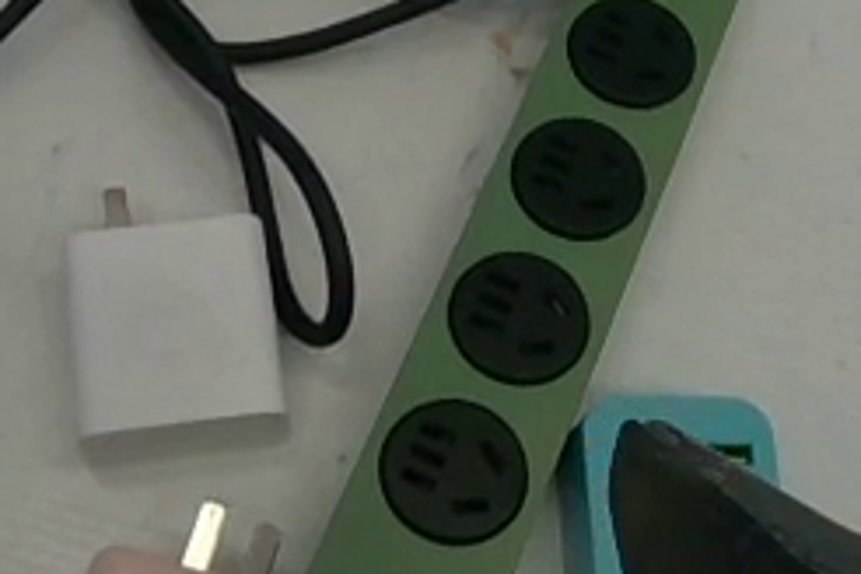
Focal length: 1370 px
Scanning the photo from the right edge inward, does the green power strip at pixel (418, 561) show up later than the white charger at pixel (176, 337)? no
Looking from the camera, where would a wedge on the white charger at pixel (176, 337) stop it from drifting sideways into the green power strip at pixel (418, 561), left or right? right
